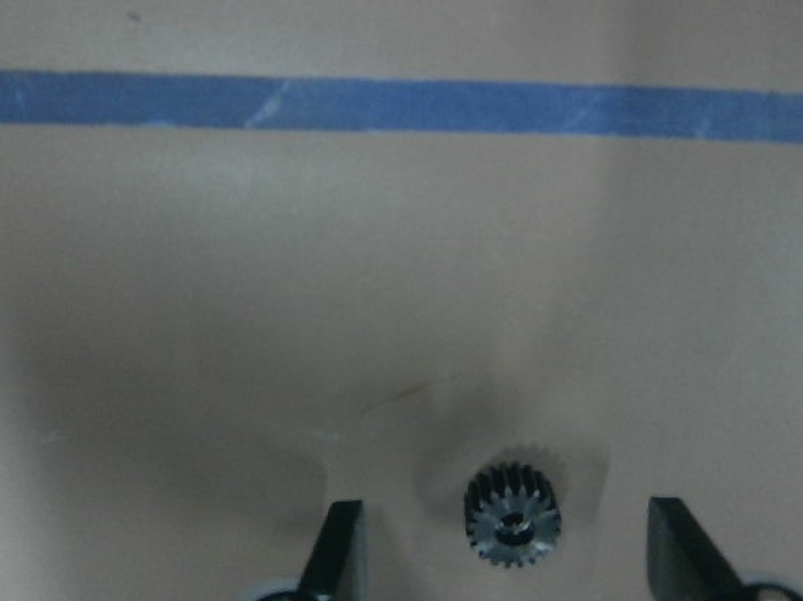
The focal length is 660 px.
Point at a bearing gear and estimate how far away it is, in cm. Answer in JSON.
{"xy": [511, 503], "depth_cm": 14.8}
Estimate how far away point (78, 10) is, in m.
0.12
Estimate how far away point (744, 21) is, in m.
0.13
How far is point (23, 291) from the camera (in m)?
0.14
